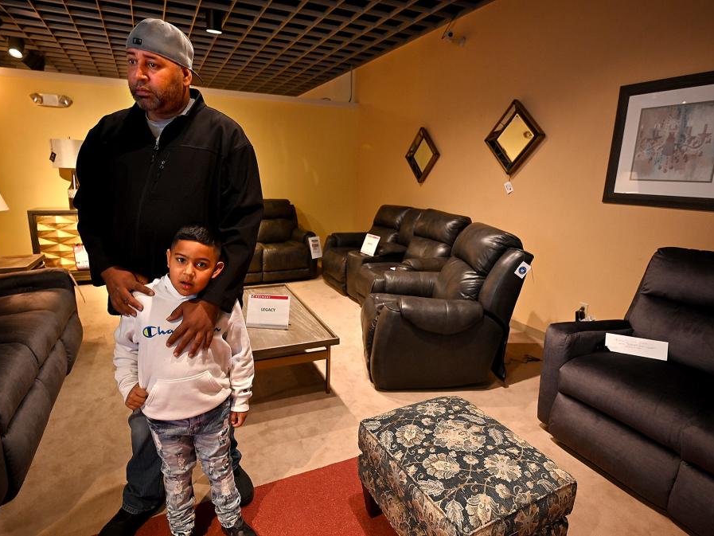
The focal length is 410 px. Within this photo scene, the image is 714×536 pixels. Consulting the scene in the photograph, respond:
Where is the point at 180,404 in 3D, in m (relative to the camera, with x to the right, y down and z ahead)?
(-0.51, 0.40, 1.21)

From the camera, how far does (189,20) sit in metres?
4.06

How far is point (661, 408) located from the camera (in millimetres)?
1580

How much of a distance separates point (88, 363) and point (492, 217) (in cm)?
332

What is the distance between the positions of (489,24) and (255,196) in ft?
10.9

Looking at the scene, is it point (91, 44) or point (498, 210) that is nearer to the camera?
point (498, 210)

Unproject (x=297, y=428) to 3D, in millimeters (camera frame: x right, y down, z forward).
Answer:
(-304, 816, 2111)

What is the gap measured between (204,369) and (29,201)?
4.72m

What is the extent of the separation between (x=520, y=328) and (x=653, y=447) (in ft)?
6.40

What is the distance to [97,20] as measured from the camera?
4106 millimetres

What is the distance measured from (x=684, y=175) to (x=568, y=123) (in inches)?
34.4

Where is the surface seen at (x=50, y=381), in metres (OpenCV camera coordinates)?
(-1.58, 0.58, 2.15)

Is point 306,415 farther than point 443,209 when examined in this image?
No

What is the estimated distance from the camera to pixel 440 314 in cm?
233

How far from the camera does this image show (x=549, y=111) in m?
3.10

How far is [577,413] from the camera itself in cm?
189

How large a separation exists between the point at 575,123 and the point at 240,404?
9.52 feet

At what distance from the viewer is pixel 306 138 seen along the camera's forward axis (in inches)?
220

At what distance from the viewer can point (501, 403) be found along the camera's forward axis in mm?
2401

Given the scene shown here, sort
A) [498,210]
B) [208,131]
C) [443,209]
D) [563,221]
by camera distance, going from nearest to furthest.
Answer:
[208,131] → [563,221] → [498,210] → [443,209]

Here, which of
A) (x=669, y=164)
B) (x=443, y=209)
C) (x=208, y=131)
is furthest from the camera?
(x=443, y=209)

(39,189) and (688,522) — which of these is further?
(39,189)

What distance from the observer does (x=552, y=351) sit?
6.65 ft
